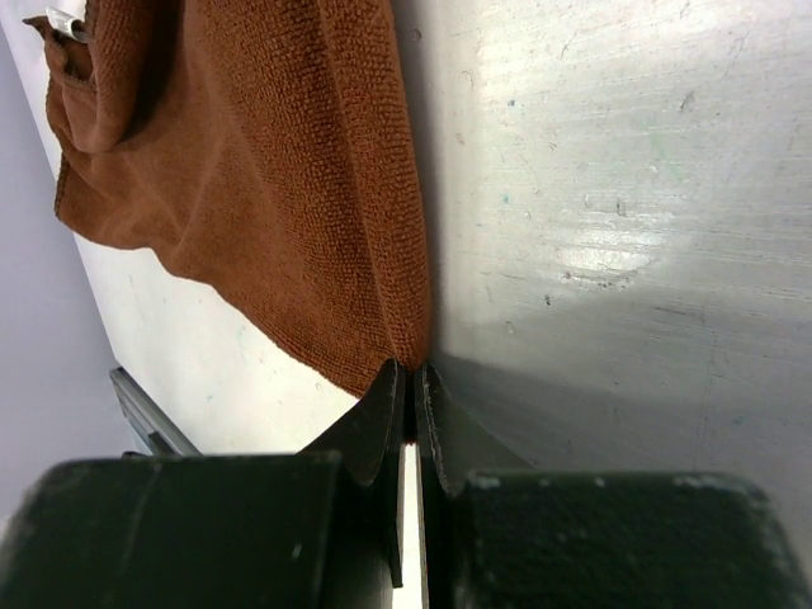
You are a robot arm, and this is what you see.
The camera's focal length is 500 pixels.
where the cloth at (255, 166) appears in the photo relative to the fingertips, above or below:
above
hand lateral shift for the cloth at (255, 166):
1.9 in left
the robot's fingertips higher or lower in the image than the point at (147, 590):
higher
